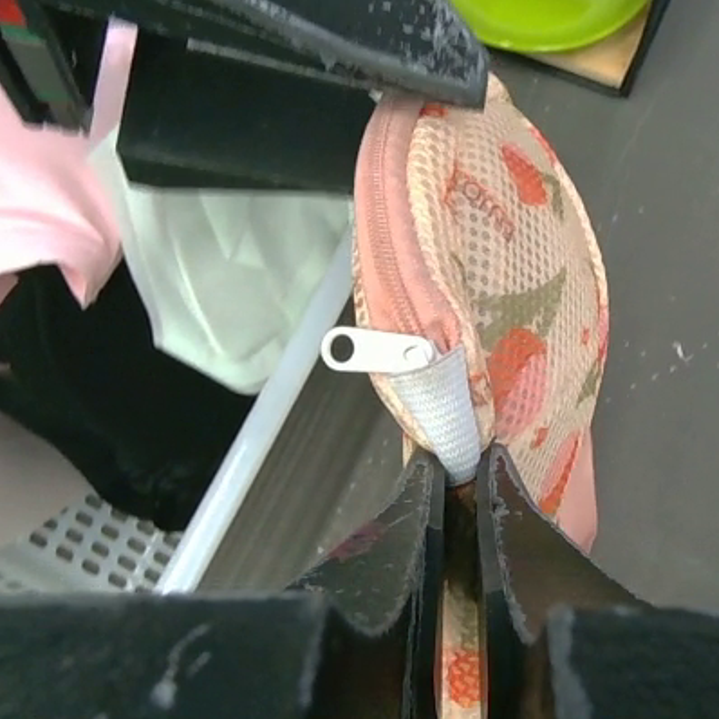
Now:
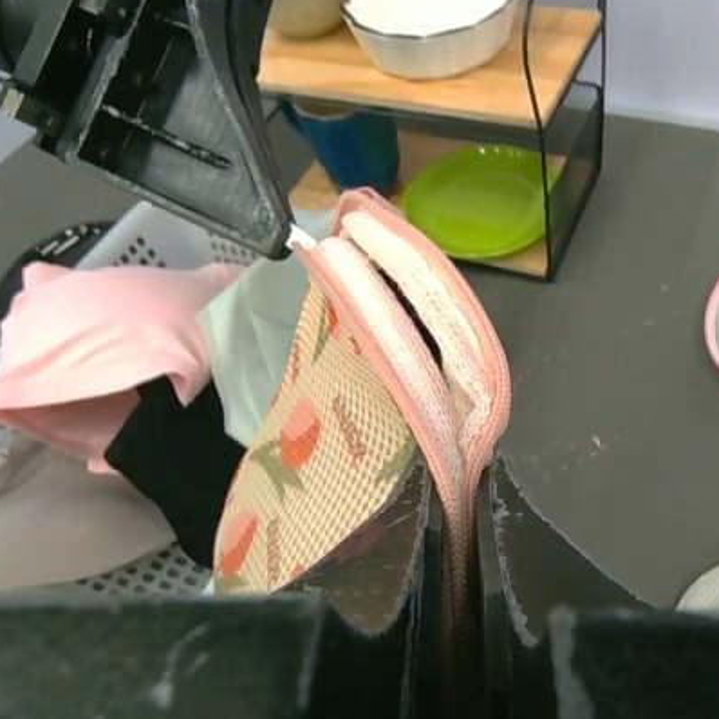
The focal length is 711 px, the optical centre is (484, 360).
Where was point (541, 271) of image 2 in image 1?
[615, 80]
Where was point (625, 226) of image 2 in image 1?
out of view
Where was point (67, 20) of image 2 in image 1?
out of view
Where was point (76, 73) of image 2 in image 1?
out of view
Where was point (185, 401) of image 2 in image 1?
[84, 300]
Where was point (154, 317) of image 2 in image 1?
[15, 142]
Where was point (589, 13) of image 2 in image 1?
out of view
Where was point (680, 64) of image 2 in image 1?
out of view
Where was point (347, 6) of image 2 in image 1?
out of view
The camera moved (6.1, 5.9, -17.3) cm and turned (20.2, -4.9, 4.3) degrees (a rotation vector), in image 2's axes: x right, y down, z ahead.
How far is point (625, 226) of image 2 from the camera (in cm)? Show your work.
Same point in image 1: out of view, so can't triangulate
Estimated depth ≈ 66.3 cm
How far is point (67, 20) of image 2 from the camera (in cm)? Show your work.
Same point in image 1: out of view, so can't triangulate
Estimated depth ≈ 24.1 cm
